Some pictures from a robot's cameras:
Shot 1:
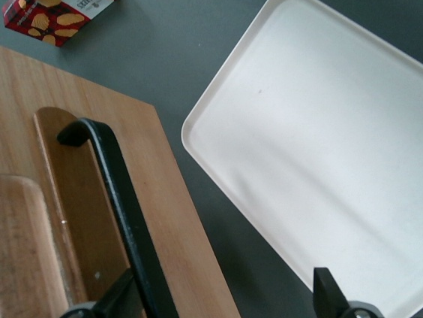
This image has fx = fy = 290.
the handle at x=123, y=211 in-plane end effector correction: 4.6cm left, then 3.8cm up
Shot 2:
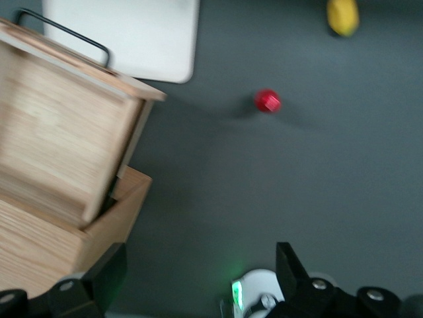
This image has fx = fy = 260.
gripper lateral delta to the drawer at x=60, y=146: 25.6cm left
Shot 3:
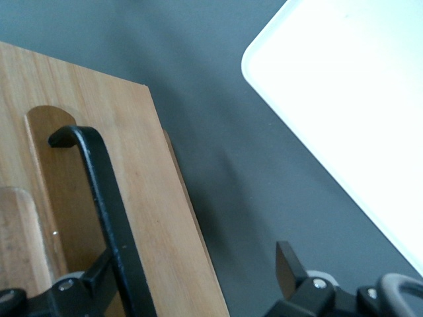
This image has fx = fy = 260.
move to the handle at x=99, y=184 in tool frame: 4.8cm left, then 4.3cm up, then 2.1cm back
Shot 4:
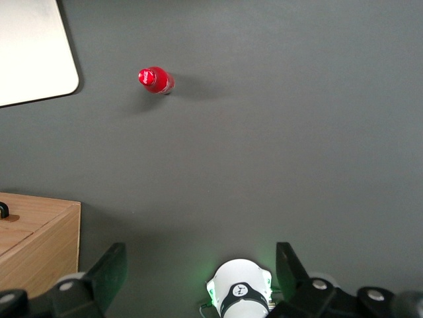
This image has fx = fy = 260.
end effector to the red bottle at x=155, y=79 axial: 32.6cm
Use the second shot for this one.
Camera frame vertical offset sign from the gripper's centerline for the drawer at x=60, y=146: up
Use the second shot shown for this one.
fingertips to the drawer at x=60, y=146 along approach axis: 28.2cm
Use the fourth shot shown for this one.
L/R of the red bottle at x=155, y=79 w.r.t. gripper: left
